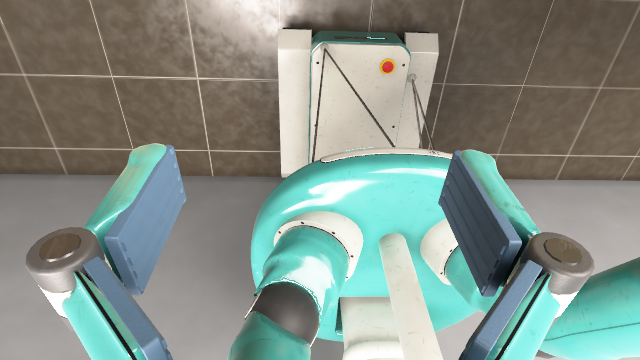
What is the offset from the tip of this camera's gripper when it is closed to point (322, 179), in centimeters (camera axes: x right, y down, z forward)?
(0.6, 0.1, 49.3)

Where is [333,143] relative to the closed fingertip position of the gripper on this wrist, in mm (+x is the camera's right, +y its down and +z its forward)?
(48, -121, 1118)

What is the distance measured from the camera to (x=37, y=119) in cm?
140.4

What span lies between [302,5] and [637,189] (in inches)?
63.12

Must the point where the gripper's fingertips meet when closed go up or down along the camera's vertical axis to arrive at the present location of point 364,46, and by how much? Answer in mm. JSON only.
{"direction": "up", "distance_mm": 384}

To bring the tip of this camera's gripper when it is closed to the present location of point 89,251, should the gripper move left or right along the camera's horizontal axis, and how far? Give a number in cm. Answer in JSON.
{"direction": "left", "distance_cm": 5.3}

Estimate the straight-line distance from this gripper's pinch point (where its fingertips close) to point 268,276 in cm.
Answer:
46.8

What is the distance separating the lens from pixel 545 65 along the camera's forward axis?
1.35 m

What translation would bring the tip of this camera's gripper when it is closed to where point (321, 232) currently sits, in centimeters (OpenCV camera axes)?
(0.4, 9.0, 48.3)

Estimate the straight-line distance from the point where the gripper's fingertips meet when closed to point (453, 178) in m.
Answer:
0.05

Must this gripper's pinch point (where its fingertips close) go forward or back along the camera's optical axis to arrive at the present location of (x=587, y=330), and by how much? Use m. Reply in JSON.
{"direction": "forward", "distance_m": 0.270}

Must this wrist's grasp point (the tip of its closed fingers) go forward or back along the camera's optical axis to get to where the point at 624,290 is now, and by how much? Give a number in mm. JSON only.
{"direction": "forward", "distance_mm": 211}

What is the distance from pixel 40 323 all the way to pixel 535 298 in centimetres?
125.3

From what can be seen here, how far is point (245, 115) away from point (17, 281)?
34.62 inches

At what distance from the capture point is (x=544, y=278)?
0.287 ft

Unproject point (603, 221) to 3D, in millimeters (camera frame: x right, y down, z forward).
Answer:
(1083, 159, 1419)

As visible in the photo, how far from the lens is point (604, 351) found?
407mm

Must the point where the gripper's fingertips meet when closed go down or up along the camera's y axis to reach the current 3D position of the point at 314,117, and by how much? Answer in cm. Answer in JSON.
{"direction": "up", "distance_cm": 19.9}

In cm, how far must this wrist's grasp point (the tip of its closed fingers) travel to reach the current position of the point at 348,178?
48.9

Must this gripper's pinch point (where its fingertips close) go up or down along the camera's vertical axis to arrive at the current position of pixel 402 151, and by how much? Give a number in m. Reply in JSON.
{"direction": "up", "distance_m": 0.048}
